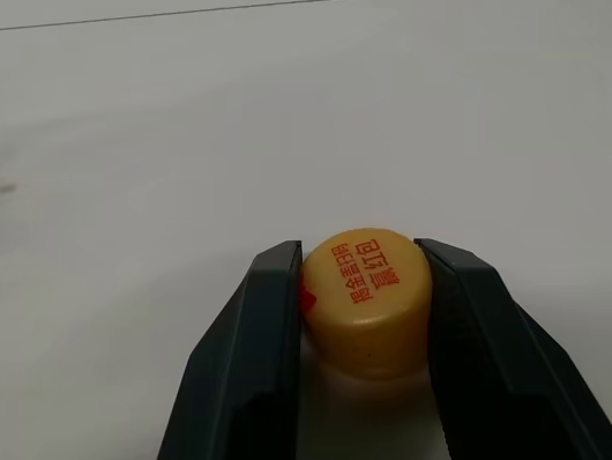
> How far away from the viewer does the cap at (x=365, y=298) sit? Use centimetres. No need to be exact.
It's 8 cm away.
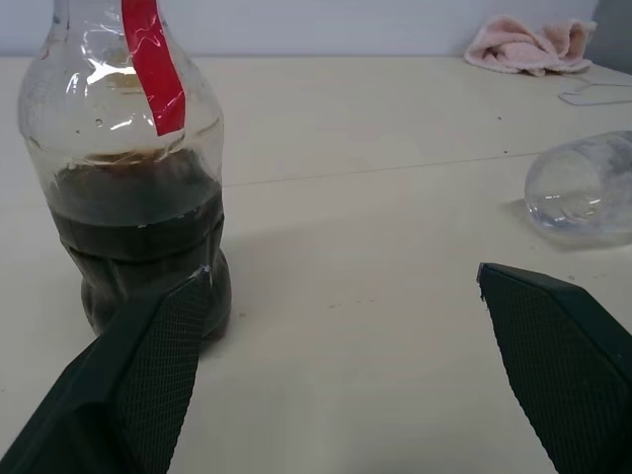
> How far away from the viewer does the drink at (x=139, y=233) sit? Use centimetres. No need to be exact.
It's 13 cm away.
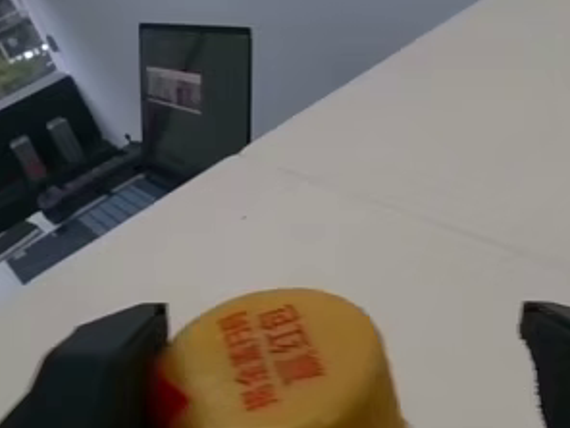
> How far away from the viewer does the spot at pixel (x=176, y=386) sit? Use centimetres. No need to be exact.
It's 8 cm away.
